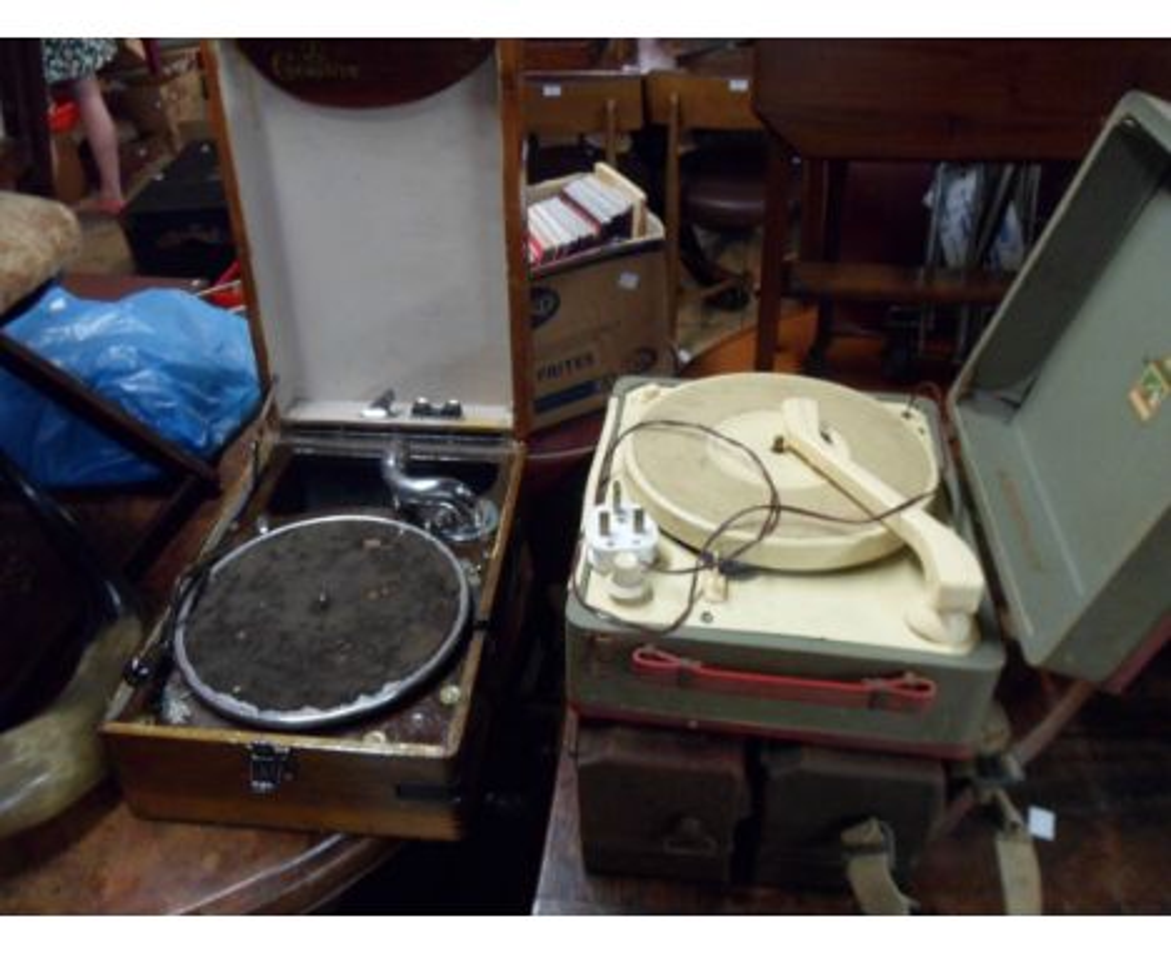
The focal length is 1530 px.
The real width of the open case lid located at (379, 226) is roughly 28 cm.
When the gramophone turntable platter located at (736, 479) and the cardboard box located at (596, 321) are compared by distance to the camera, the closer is the gramophone turntable platter.
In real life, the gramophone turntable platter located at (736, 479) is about 23 cm long.
